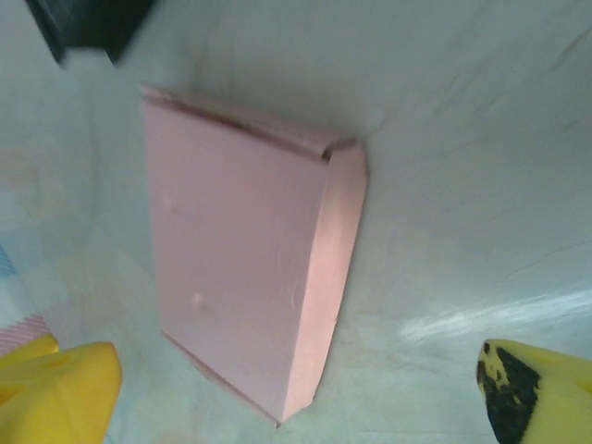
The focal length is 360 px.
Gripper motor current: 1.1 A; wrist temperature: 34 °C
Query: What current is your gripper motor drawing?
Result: My gripper motor is drawing 1.1 A.
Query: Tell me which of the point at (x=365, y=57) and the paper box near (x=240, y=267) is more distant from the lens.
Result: the paper box near (x=240, y=267)
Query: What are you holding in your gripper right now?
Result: Nothing
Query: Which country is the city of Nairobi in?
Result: Nairobi is in Kenya.
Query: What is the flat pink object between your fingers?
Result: A cardboard box
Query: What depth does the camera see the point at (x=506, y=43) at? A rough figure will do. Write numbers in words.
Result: thirteen centimetres
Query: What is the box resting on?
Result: A pale, smooth surface
